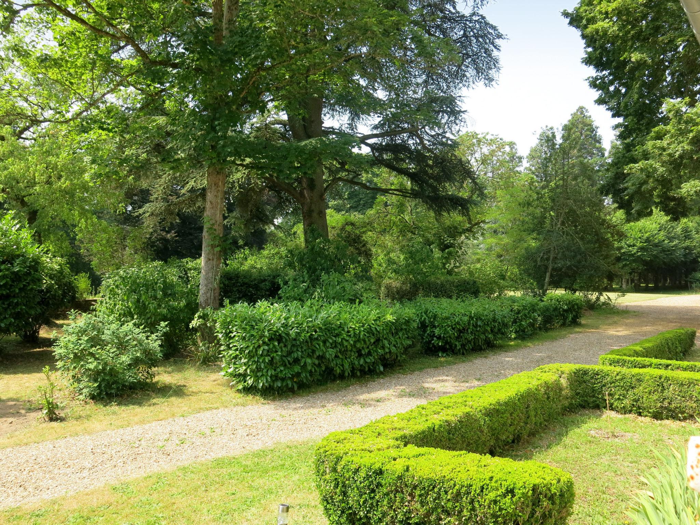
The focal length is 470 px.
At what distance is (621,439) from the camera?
5180mm

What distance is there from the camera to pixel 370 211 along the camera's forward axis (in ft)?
66.7

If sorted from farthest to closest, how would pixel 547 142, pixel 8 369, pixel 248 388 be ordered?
1. pixel 547 142
2. pixel 8 369
3. pixel 248 388

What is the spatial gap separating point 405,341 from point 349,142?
15.6ft

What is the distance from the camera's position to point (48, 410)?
6.02 metres

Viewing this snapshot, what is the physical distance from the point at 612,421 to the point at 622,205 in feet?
39.6

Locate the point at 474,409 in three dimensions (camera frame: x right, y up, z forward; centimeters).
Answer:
(122, -144, 460)

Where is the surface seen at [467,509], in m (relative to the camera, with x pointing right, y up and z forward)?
(0.70, -1.47, 2.82)

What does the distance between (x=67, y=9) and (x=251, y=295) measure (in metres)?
8.00

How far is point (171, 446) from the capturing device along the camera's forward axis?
5.12 meters

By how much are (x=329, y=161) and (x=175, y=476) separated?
9.30 meters

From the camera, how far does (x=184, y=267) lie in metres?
13.5

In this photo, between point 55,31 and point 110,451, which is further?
point 55,31

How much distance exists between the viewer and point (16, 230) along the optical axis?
10.2 metres

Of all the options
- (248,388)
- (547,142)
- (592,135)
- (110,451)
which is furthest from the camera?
(592,135)

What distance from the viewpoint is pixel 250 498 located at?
12.5ft

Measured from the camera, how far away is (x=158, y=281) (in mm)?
9594

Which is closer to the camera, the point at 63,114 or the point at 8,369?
the point at 8,369

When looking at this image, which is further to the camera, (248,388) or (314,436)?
(248,388)

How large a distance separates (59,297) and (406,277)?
926cm

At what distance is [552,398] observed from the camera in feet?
19.1

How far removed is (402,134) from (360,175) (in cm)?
205

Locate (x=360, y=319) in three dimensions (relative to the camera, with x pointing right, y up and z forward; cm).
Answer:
(18, -97, 798)
